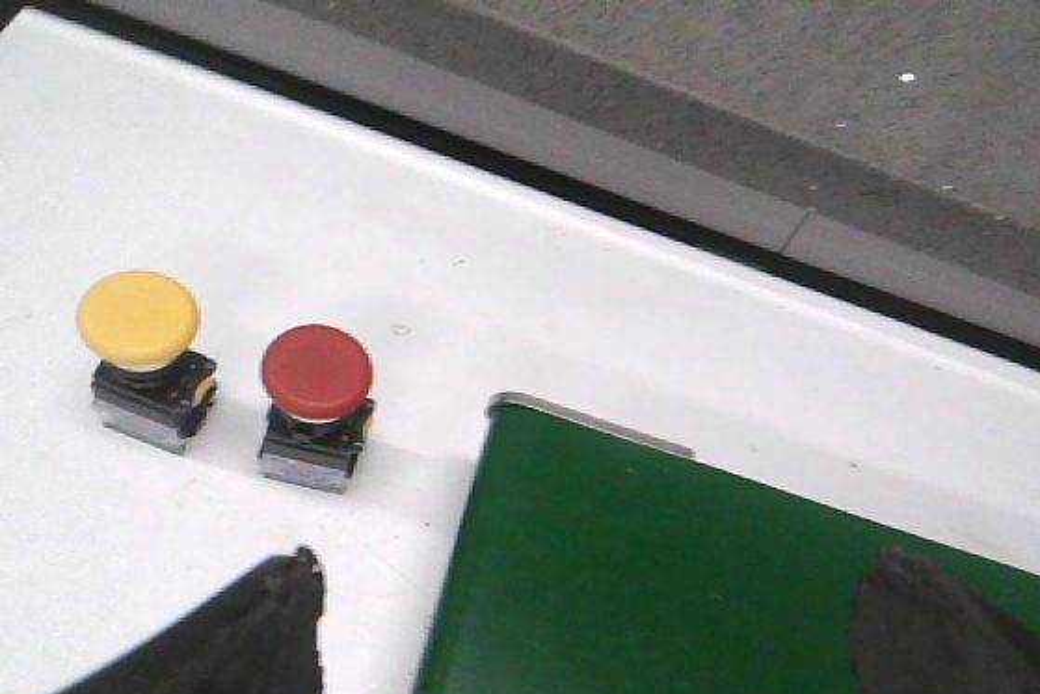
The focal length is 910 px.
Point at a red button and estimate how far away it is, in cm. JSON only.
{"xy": [317, 371], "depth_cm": 32.5}
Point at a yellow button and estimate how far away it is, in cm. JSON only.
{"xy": [138, 315], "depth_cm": 31.7}
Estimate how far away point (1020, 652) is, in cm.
8.5
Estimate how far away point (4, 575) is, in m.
0.331
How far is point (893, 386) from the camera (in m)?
0.500
